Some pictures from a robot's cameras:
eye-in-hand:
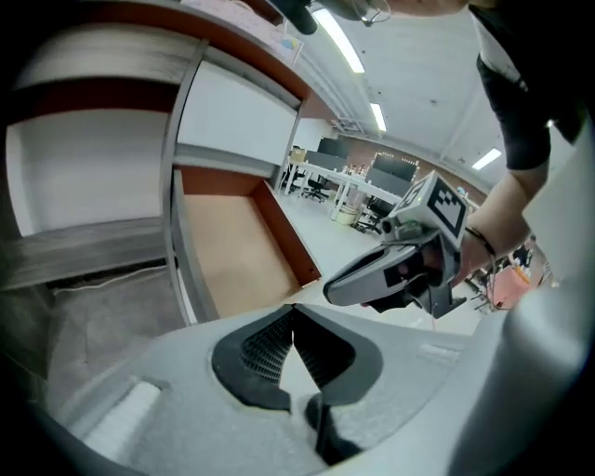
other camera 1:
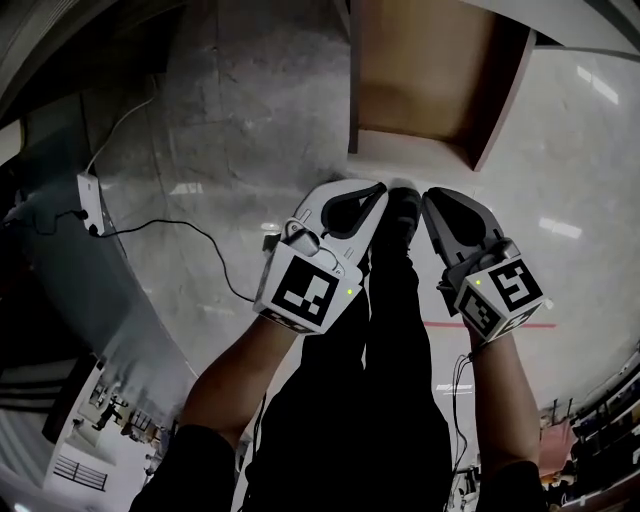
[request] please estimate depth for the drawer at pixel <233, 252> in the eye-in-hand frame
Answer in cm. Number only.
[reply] 22.7
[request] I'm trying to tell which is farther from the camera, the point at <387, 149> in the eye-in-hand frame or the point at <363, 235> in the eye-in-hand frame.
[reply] point at <387, 149> in the eye-in-hand frame
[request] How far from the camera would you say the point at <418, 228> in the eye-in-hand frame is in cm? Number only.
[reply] 12.3
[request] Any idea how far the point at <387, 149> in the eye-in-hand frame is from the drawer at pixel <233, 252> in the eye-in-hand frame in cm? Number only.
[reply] 553.1
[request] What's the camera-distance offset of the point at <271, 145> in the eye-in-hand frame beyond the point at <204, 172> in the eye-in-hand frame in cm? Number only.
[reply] 3.9
